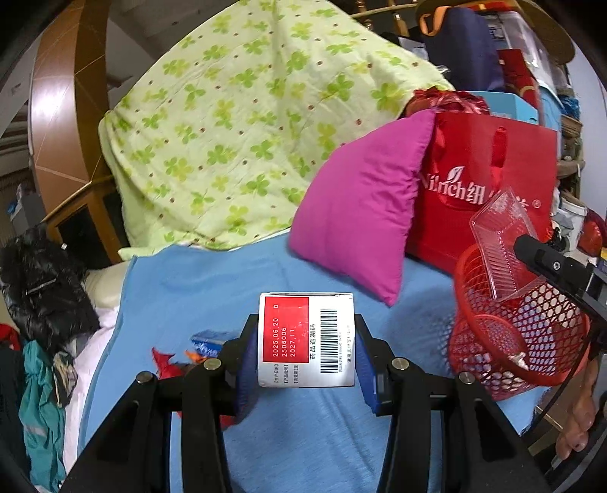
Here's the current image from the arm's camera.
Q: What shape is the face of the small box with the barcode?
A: Rectangular
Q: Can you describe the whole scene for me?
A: A gripper holds a small white and red box with a barcode above a blue sheet in a cluttered room. Behind it are a green clover-print cover, a magenta pillow, a red bag and a red plastic basket. Dark and teal clothes are piled on the left, and more belongings are stacked at the upper right.
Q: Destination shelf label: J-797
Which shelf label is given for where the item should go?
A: J-797
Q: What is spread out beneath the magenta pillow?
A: A blue sheet
Q: What's the range from the camera to the red tote bag at (482, 182)?
A: Close to 0.295 m.
Q: Is the green clover quilt at (247, 125) in excess of 0.4 m from the lens? Answer yes or no.
A: yes
